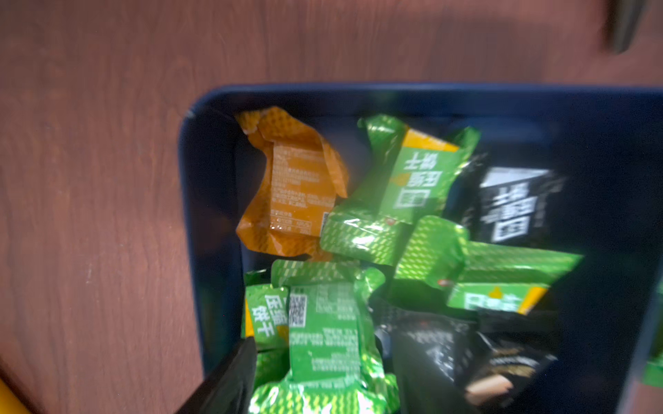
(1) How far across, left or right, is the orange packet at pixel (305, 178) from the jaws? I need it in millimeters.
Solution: Left: 12 millimeters.
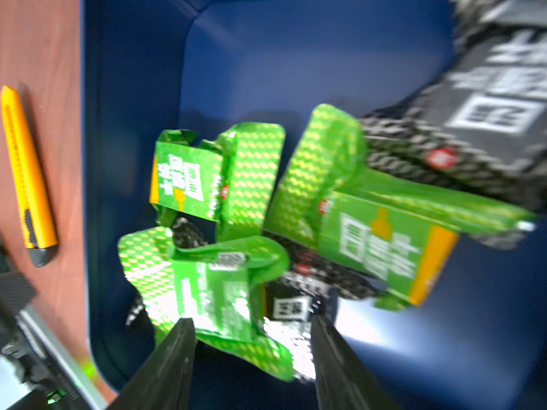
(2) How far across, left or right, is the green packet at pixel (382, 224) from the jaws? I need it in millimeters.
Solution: Right: 45 millimeters.
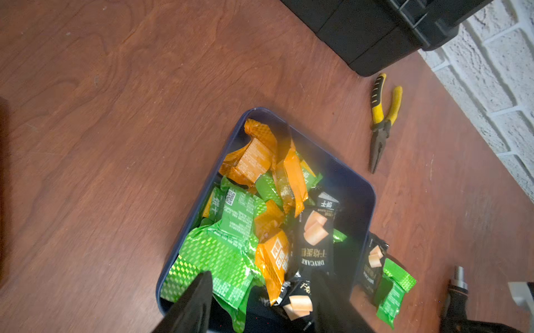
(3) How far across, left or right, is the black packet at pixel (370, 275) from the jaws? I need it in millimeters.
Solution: Right: 154 millimeters.
